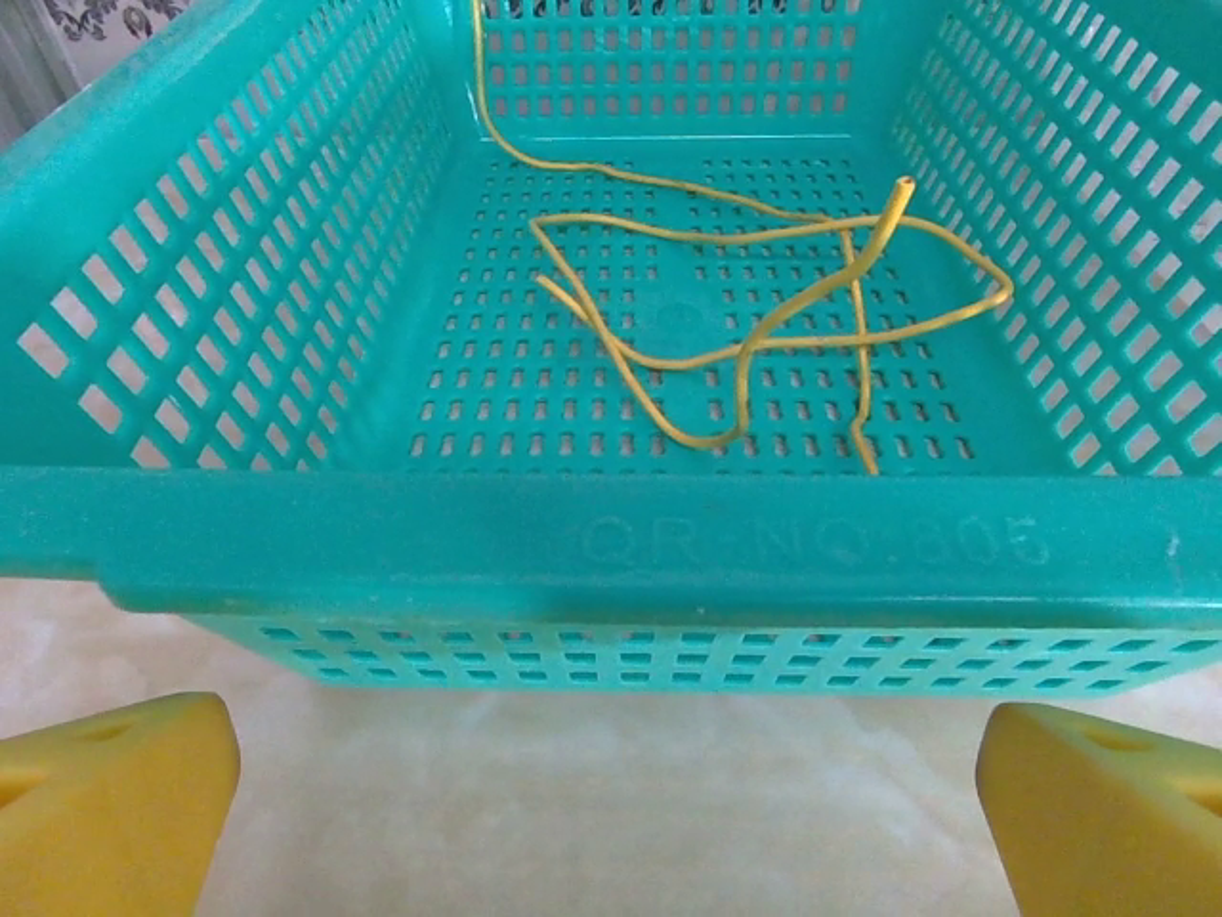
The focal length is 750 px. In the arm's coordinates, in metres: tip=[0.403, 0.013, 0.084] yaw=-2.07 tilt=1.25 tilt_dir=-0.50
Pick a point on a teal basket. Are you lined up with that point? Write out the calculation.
Teal basket: pixel (308, 419)
Spot straight below the gripper: (604, 739)
Gap right in the image ≈ -0.077 m
Gap up in the image ≈ 0.104 m
Image right, in the arm's axes = (cos(yaw), sin(yaw)) = (cos(-2.07), sin(-2.07)) = (-0.479, -0.878)
Image up, in the arm's axes = (-sin(yaw), cos(yaw)) = (0.878, -0.479)
Move = gap right · image right + gap up · image up = -0.077 · (-0.479, -0.878) + 0.104 · (0.878, -0.479) = (0.128, 0.018) m
New position = tip + move = (0.403, 0.013) + (0.128, 0.018) = (0.531, 0.031) m
Length of the move = √(0.128² + 0.018²) = 0.129 m
Lined up (within 0.02 m)? 0.129 ≥ 0.02, so no
